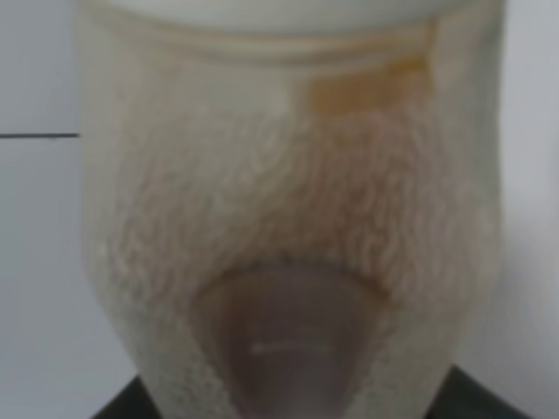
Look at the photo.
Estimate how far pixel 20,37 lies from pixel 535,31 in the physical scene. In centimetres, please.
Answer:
About 35.5 cm apart.
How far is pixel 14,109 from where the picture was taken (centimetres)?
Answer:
41.0 cm or so.
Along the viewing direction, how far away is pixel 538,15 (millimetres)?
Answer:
Somewhere near 170 mm.
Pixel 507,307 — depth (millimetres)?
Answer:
It's about 193 mm away.
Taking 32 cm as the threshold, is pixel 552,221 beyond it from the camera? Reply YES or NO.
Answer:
NO
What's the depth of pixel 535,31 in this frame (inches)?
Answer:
Somewhere near 6.7 in.
